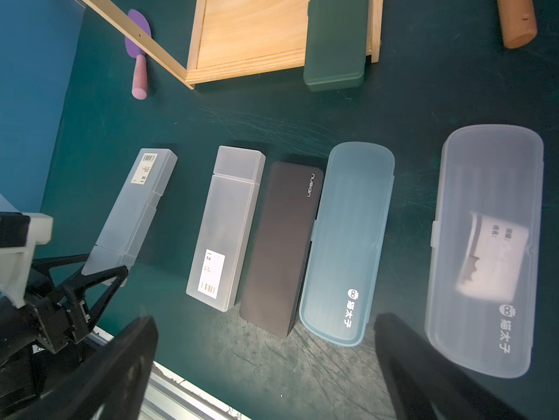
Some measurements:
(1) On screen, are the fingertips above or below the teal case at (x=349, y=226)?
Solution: below
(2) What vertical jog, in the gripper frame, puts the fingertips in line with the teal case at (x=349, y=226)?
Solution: 60 millimeters down
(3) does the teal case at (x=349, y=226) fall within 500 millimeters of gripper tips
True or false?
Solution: true
